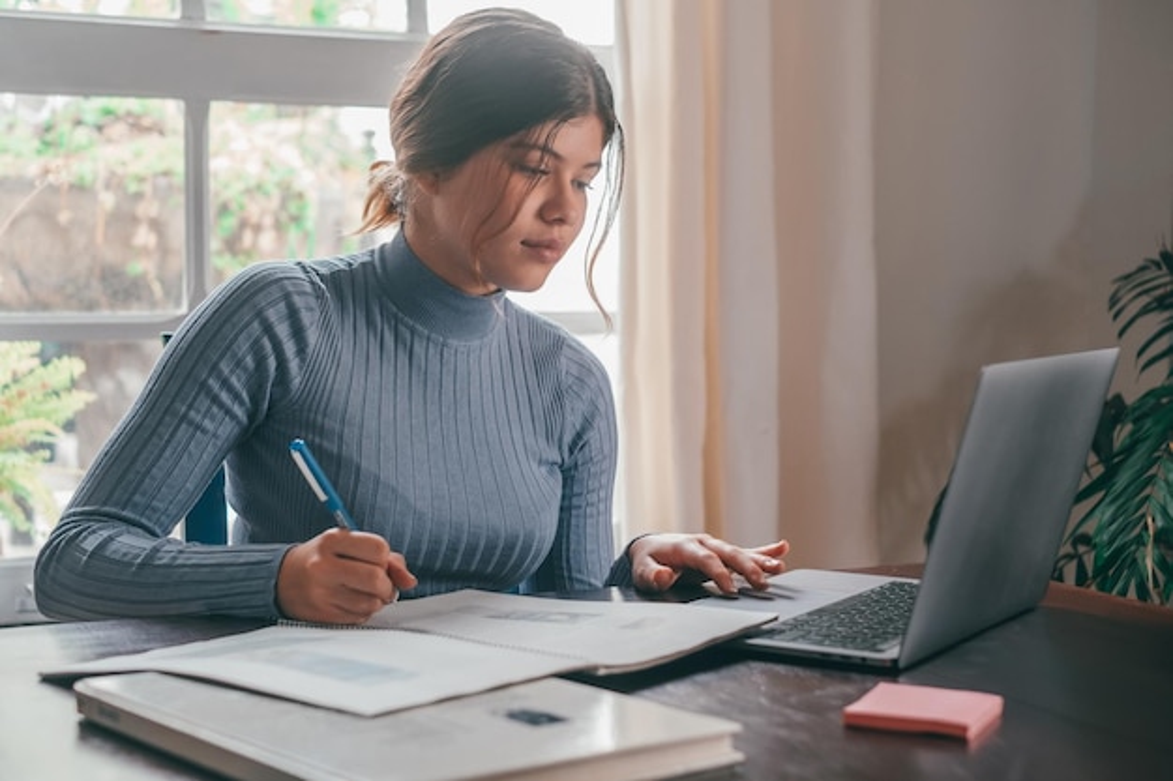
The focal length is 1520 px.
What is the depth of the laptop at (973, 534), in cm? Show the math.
Edge pixels: (773, 652), (1115, 348)
Physical size ≈ 33.7 cm
Apparent size = sqrt((1115 - 773)^2 + (652 - 348)^2) = 458 px
Distance from the camera = focal length * physical size / apparent size = 1520 * 33.7 / 458 = 111.8 cm
